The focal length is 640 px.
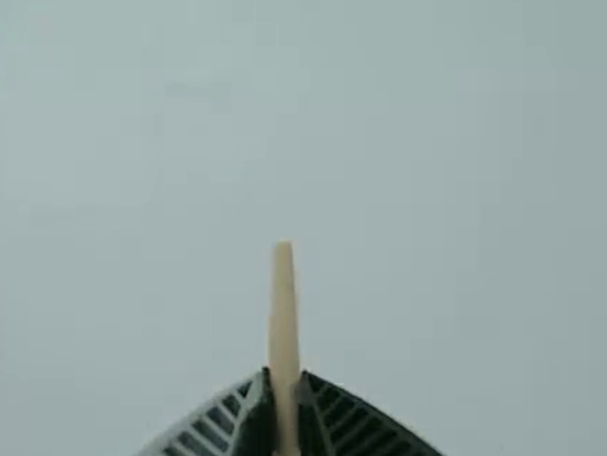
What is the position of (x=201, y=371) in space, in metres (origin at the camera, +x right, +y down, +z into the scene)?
(-0.063, 0.088, 0.390)

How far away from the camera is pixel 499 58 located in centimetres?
37.4

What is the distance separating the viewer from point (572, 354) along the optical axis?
376 millimetres

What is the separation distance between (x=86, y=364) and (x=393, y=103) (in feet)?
0.802

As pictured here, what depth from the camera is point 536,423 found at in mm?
378

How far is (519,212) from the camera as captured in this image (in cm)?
37.6

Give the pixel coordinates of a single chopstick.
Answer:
[283, 314]

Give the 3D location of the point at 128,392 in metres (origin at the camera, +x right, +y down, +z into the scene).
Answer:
(-0.108, 0.102, 0.393)

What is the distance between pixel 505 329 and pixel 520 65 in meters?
0.156

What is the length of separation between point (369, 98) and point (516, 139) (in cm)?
9.0

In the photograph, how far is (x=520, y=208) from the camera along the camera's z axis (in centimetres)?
37.6

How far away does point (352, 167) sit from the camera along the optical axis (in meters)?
0.380

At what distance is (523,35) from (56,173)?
0.937 feet

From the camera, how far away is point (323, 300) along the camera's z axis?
385mm

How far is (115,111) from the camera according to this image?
1.263 feet
